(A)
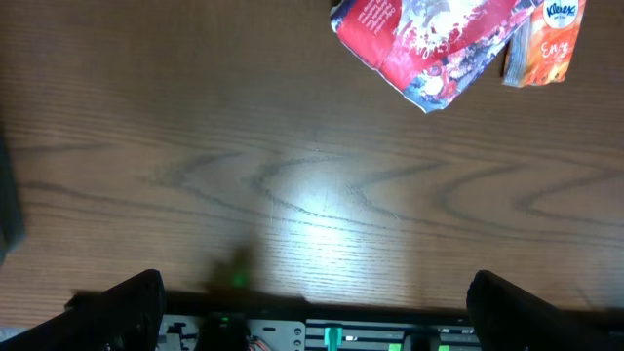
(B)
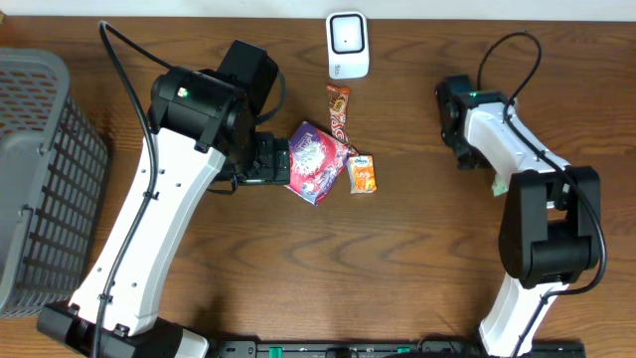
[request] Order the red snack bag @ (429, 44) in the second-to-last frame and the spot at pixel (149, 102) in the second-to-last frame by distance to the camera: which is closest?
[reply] The red snack bag @ (429, 44) in the second-to-last frame.
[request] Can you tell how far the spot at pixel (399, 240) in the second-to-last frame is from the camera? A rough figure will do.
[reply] 38 cm.
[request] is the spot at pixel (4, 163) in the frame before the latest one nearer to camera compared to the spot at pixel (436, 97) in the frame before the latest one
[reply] No.
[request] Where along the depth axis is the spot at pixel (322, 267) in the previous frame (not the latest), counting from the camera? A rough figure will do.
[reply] 39 cm.
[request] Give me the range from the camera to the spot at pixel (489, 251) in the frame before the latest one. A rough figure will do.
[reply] 38 cm.
